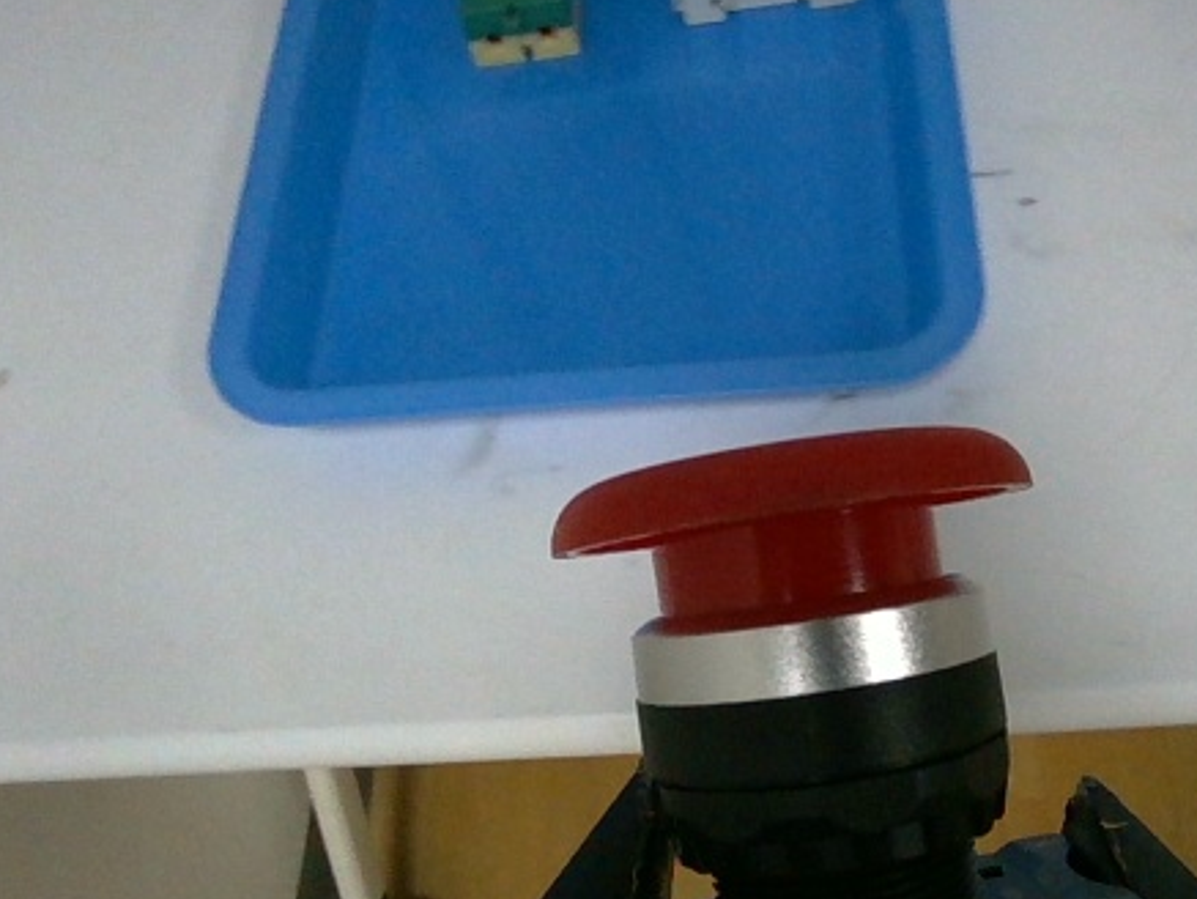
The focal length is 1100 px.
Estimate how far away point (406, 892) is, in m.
1.05
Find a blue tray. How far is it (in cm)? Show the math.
Position in the image: (598, 198)
Endpoints: (256, 146), (962, 146)
Size in pixels = 962 - 256 = 706 px
Real size ≈ 26.2 cm
Depth = focal length * real size / size in pixels = 1100 * 26.2 / 706 = 40.8 cm
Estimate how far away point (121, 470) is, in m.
0.40
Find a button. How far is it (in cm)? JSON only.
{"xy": [798, 587], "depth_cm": 8.0}
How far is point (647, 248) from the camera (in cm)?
41.1
